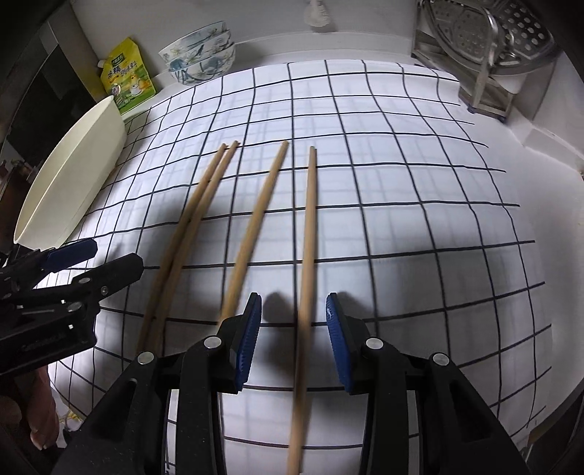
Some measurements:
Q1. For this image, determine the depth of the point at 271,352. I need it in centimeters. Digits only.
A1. 12.1

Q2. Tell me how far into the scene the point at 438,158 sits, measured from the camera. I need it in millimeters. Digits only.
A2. 157

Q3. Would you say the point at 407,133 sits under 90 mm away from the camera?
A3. No

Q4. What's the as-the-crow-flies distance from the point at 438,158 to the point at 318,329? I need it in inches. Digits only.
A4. 6.9

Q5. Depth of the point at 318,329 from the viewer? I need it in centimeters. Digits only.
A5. 12.3

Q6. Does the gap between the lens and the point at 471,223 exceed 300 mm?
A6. No

